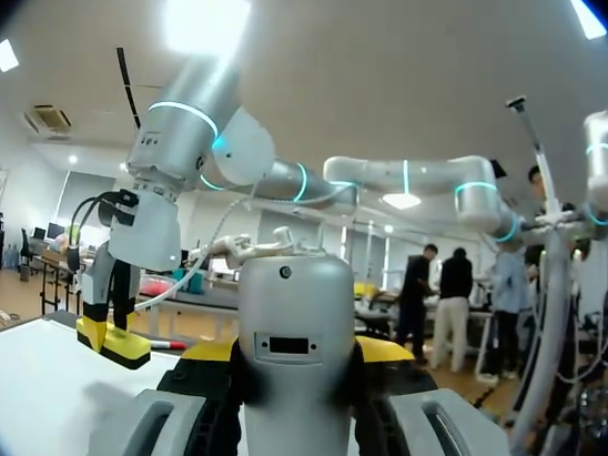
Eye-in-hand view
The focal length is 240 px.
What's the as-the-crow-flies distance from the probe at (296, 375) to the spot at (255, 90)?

2.47 m

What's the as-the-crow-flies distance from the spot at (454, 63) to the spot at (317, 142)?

1.94 m

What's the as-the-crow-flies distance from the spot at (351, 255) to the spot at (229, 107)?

4.81 m

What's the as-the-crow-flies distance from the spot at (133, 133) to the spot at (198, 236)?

2.42 m

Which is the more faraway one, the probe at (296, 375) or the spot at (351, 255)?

The spot at (351, 255)

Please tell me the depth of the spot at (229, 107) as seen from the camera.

0.26 m

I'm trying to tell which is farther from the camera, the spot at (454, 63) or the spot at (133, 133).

The spot at (133, 133)

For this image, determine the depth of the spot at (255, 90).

2.03 m

